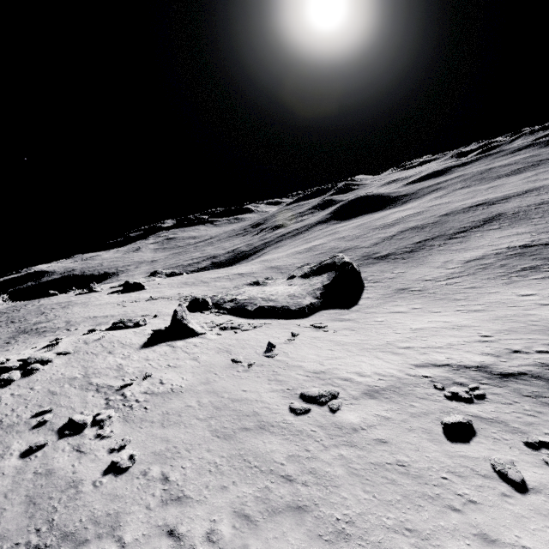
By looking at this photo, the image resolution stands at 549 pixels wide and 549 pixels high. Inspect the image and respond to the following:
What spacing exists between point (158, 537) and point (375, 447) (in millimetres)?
8181

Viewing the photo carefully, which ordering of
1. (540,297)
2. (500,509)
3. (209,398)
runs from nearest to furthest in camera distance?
(500,509) → (209,398) → (540,297)

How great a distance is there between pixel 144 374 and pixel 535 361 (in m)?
24.2

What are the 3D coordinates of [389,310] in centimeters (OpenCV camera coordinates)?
(1294, 409, 3080)

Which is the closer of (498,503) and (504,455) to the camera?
(498,503)

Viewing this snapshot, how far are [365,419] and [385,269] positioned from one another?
42580 mm

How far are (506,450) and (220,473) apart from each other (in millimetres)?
11064

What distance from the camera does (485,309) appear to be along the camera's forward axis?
25.4 metres

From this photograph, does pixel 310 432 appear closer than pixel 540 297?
Yes

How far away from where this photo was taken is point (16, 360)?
20.1 metres

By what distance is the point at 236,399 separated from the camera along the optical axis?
15078mm

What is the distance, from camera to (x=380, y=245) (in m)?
67.6

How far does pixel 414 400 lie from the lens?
14.1m

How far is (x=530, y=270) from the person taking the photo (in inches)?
1273

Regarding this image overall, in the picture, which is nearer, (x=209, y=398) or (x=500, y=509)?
(x=500, y=509)

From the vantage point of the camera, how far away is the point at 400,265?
51.0m

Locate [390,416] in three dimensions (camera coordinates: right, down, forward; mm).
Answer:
(5501, 6719, 12992)

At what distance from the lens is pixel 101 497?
9.67m

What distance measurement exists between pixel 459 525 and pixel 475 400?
7.62 metres

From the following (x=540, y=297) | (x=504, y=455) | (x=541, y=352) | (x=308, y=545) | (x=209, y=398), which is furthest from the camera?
(x=540, y=297)

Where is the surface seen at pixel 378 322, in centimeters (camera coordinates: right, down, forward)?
(1045, 477, 2753)

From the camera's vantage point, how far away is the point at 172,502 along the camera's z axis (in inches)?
369

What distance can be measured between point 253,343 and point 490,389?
15978mm
